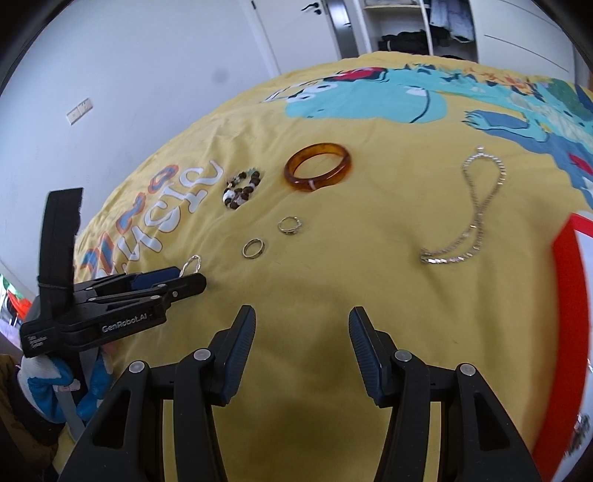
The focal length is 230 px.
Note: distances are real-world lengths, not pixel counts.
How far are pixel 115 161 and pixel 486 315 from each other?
1.626 meters

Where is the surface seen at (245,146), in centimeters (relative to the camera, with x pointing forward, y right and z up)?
(33.4, -9.0, 17.3)

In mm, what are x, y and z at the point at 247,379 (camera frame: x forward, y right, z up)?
(127, -34, -80)

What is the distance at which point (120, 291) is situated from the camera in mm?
166

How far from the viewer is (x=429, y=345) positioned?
0.109 m

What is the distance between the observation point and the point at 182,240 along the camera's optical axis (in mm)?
232

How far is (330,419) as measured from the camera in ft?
0.328

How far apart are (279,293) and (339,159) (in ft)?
0.527

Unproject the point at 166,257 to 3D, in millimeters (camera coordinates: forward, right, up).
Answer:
(220, -149, -5)

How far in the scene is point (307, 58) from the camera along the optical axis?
1.367m

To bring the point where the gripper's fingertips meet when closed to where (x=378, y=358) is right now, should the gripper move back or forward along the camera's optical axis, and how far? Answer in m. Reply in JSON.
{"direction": "back", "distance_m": 0.057}

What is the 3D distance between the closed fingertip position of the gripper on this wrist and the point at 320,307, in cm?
2.0

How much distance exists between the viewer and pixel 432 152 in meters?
0.202

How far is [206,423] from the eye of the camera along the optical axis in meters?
0.044

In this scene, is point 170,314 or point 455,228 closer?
point 455,228

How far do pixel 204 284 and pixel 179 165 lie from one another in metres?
0.320

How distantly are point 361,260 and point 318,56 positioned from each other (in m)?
1.907

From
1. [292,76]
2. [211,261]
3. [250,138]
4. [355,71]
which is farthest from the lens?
[292,76]

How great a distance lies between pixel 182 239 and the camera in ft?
0.766

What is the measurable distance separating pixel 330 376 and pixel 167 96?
69.61 inches

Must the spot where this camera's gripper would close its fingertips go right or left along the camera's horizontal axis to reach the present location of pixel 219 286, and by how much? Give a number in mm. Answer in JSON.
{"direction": "left", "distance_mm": 69}

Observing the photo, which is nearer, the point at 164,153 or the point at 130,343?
the point at 130,343

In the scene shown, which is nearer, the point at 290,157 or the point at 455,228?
the point at 455,228

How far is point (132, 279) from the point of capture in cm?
17.9

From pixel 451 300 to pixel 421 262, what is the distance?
0.112ft

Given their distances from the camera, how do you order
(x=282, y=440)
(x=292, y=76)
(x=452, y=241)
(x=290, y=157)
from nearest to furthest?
(x=282, y=440) → (x=452, y=241) → (x=290, y=157) → (x=292, y=76)

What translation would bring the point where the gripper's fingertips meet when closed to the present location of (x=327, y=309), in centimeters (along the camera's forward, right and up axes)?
(1.4, 1.6, 0.1)
